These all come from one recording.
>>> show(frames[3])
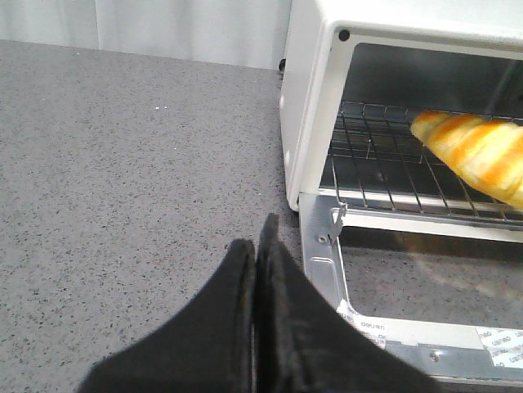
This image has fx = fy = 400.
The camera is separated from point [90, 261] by 33.8 cm.
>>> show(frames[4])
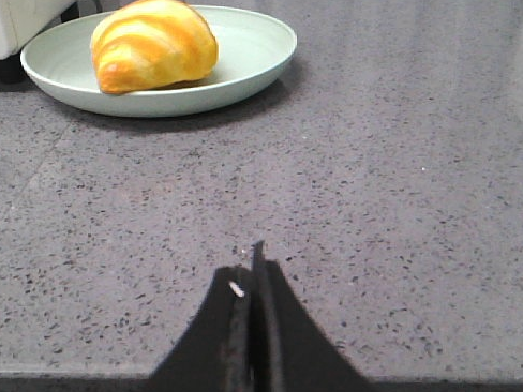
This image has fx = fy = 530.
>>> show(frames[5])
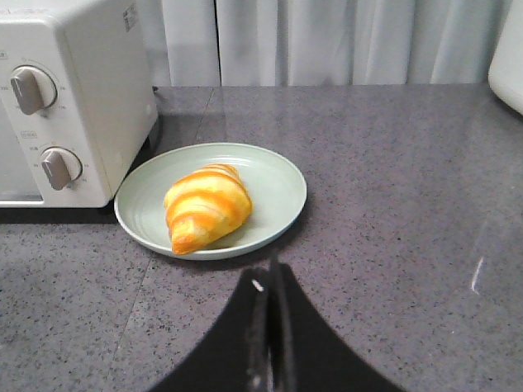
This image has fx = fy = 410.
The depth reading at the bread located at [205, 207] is 35.3 cm.
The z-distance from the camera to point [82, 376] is 29.0 cm.
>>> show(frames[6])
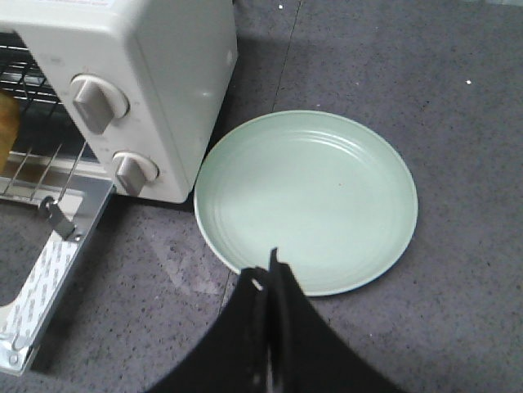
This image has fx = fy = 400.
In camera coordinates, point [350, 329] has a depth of 31.8 cm.
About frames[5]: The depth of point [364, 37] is 68.7 cm.
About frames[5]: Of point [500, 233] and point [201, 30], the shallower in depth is point [500, 233].
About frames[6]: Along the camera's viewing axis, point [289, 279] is 10.2 cm out.
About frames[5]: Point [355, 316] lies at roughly 32.5 cm from the camera.
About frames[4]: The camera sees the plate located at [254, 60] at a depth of 39.8 cm.
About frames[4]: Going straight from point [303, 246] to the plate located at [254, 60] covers 21.0 cm.
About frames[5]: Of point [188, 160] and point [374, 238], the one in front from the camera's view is point [374, 238].
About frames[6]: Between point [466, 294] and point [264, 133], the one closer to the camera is point [466, 294].
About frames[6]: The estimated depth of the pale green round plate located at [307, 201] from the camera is 37.9 cm.
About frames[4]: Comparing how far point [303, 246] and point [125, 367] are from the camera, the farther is point [303, 246].
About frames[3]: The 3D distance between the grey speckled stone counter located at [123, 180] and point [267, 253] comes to 34.6 cm.
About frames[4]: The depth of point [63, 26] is 40.7 cm.
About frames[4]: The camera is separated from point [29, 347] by 18.6 cm.
